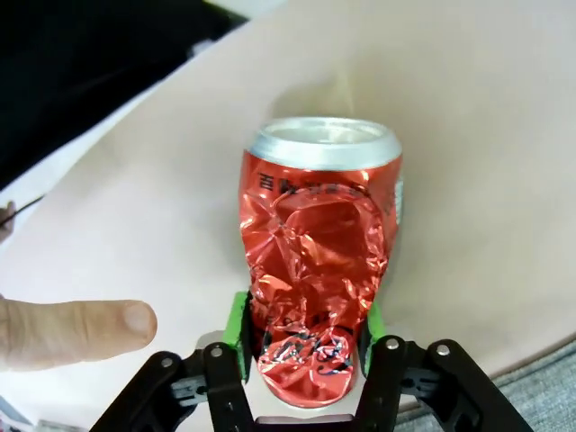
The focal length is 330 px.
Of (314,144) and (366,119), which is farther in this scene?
(366,119)

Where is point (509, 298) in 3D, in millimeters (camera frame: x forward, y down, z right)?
(154, 41, 126)

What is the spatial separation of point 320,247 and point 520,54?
11.3 centimetres

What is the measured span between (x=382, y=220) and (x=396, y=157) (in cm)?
2.1

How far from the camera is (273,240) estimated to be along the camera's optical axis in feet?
0.354

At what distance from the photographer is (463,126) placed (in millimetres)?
116

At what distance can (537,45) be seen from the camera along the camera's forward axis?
0.301 feet

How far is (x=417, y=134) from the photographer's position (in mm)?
122

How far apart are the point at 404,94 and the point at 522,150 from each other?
60 mm

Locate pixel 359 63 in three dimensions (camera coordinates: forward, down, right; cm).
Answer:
(11.1, -6.0, 2.7)

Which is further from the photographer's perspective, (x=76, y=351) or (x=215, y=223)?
(x=215, y=223)

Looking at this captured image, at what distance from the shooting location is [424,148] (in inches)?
4.87

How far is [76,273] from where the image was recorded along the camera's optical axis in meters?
0.190

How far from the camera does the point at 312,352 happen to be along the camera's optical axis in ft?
0.385

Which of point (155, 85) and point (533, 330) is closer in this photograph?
point (155, 85)

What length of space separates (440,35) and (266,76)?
0.069 m

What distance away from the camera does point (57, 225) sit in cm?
17.2
